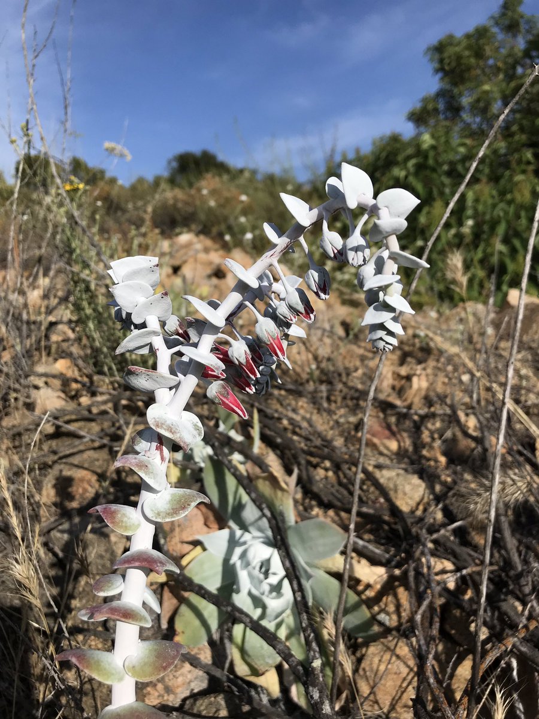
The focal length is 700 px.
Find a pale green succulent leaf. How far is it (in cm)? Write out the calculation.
Location: (232, 499)
Opposite edges: (205, 464), (269, 535)
Apparent span = √((269 − 205)² + (535 − 464)²) = 96 px
Physical span ≈ 11.8 cm
Distance from the camera = focal length × physical span / apparent span = 700 × 11.8 / 96 = 86.0 cm
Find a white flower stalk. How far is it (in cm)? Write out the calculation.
Location: (222, 370)
Opposite edges: (75, 659), (347, 168)
Apparent span = √((347 − 75)² + (659 − 168)²) = 561 px
Physical span ≈ 41.8 cm
Distance from the camera = focal length × physical span / apparent span = 700 × 41.8 / 561 = 52.2 cm
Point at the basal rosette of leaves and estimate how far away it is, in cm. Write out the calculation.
Location: (261, 573)
Opposite edges: (218, 461), (299, 659)
Apparent span = √((299 − 218)² + (659 − 461)²) = 214 px
Physical span ≈ 24.3 cm
Distance from the camera = focal length × physical span / apparent span = 700 × 24.3 / 214 = 79.5 cm
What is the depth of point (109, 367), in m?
1.286
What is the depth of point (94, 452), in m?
1.072
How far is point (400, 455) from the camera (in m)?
1.128
